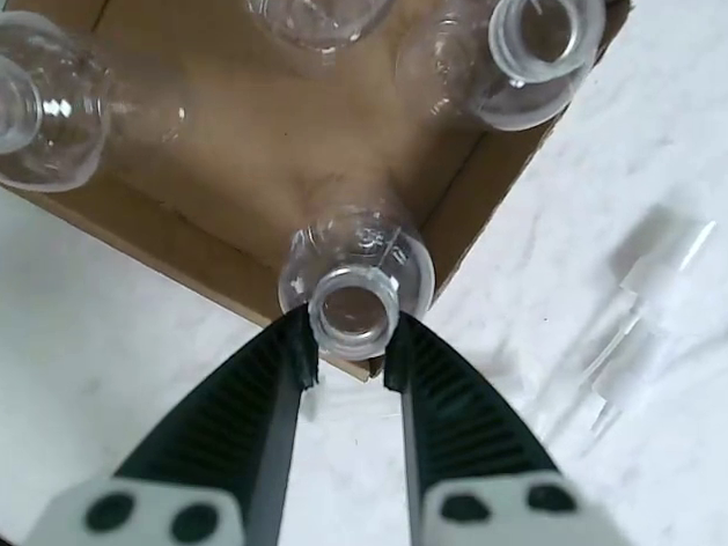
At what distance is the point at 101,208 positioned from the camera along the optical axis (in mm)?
190

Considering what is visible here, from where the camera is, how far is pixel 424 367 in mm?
118

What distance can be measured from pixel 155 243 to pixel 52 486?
0.159m

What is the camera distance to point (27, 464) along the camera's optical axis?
260mm

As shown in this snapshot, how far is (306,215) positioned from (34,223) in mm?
121

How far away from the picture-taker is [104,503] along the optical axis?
2.91 inches

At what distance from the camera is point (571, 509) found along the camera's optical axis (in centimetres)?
7.5

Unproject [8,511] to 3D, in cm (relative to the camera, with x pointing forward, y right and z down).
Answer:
(26.5, -18.0, 12.1)

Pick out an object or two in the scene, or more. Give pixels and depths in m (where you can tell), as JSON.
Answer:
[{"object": "held bottle", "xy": [358, 257]}, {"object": "loose spray tops", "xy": [664, 287], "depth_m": 0.260}]

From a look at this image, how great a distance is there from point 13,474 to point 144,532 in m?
0.249

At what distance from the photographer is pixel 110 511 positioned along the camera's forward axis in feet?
0.238

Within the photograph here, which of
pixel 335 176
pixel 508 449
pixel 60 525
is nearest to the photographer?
pixel 60 525

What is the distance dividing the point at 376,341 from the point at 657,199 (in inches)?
7.45

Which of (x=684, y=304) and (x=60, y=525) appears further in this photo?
(x=684, y=304)

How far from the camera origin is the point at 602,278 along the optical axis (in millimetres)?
258

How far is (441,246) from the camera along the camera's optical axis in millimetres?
211

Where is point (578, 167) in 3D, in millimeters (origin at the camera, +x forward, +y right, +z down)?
(246, 101, -50)

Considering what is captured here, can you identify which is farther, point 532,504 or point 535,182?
point 535,182
